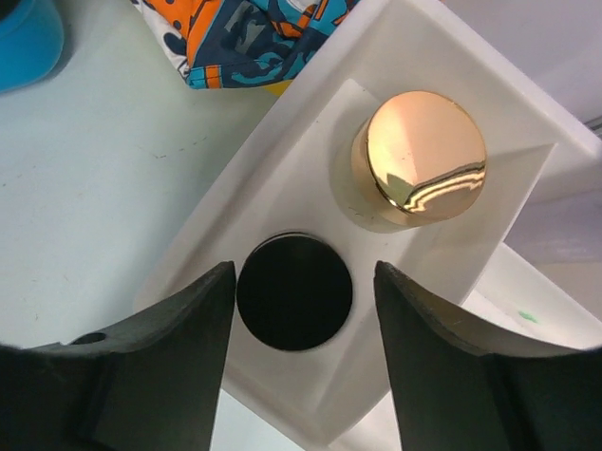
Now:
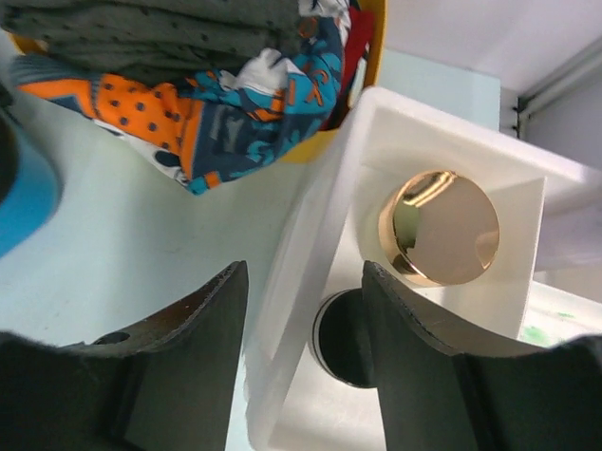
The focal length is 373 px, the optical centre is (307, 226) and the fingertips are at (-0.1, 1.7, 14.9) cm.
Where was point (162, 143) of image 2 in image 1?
[175, 21]
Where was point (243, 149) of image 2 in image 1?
[255, 55]
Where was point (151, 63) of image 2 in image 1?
out of view
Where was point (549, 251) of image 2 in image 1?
[530, 234]
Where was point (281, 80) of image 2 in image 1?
out of view
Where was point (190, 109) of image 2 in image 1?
out of view
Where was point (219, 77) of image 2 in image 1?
out of view
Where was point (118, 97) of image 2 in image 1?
out of view
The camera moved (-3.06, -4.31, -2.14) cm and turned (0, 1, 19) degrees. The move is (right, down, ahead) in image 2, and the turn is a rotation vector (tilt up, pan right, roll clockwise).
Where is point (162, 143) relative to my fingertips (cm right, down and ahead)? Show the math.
Match in image 1: (175, 21)
Lens distortion: small
Corrected for the turn = (175, 21) rotated by (0, -1, -19) degrees = (108, 75)
Shift in y = 75 - 143 = -68 px
Pixels from centre = 75 - 226 = -151 px
Depth = (focal length * move down - pixels from centre * move ahead) / shift = (373 * (-4.31) - (-151) * (-2.14)) / (-68) = (-1607.63 - 323.14) / (-68) = -1930.77 / (-68) = 28.4 cm
Right of the camera = (x - centre x) * depth / focal length = (162 - 307) * 28.4 / 373 = -11.0 cm
Down from the camera = (y - centre y) * depth / focal length = (143 - 226) * 28.4 / 373 = -6.3 cm
From the fingertips = (right, down, depth) - fingertips = (-11.0, -6.3, 28.4) - (-0.1, 1.7, 14.9) = (-10.9, -8.0, 13.5) cm
If I closed now, would that point be between the fingertips? no
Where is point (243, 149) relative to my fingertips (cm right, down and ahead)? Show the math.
Match in image 1: (255, 55)
Lens distortion: small
Corrected for the turn = (255, 55) rotated by (0, -1, -19) degrees = (195, 82)
Shift in y = 82 - 149 = -67 px
Pixels from centre = 82 - 226 = -144 px
Depth = (focal length * move down - pixels from centre * move ahead) / shift = (373 * (-4.31) - (-144) * (-2.14)) / (-67) = (-1607.63 - 308.16) / (-67) = -1915.79 / (-67) = 28.6 cm
Right of the camera = (x - centre x) * depth / focal length = (243 - 307) * 28.6 / 373 = -4.9 cm
Down from the camera = (y - centre y) * depth / focal length = (149 - 226) * 28.6 / 373 = -5.9 cm
From the fingertips = (right, down, depth) - fingertips = (-4.9, -5.9, 28.6) - (-0.1, 1.7, 14.9) = (-4.8, -7.6, 13.7) cm
If I closed now, would that point be between the fingertips? no
